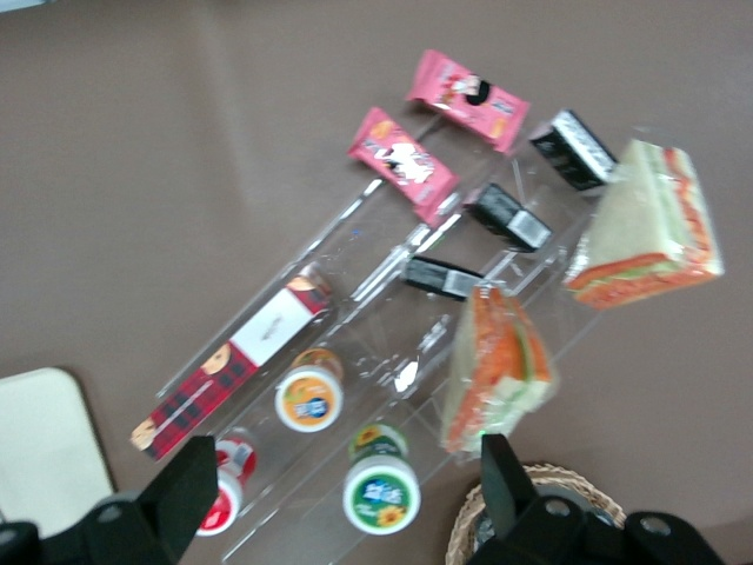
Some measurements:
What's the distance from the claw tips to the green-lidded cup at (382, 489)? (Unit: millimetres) 201 mm
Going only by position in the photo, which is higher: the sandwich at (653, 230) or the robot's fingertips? the sandwich at (653, 230)
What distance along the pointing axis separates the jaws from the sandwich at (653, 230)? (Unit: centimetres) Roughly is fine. 17 cm
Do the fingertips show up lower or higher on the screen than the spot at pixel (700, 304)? lower
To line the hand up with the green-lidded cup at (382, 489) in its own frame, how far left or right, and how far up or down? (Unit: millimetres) right: 10 mm; down: 119 mm
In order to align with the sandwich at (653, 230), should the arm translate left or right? right
